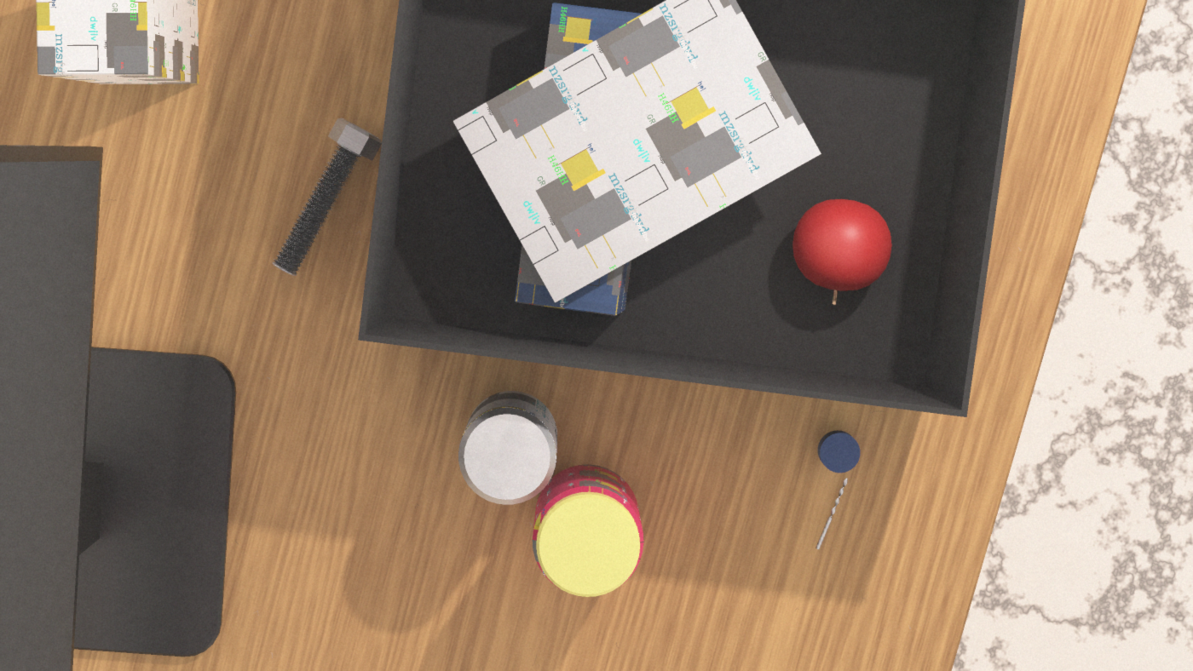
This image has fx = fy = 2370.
Operator: how far away is the jar at (x=587, y=530) from the surface at (x=504, y=418)
Use m. A rough figure will do.
Robot: The distance is about 0.1 m.
Operator: what is distance of the can at (x=509, y=448) to the camera
Use m. A rough figure will do.
Robot: Around 1.6 m.
Operator: does the cap at (x=838, y=451) exceed 3.8 m in distance from the camera
Robot: no
Operator: Check: the jar at (x=587, y=530) nearer than 1 m to camera?
Robot: no
Operator: What's the z-distance of the surface at (x=504, y=418) from the camera, in m? A rough figure will do.
Robot: It's roughly 1.6 m from the lens.
Operator: Which is farther away in this picture, the surface at (x=63, y=19) or the surface at (x=1016, y=382)?
Robot: That would be the surface at (x=1016, y=382).
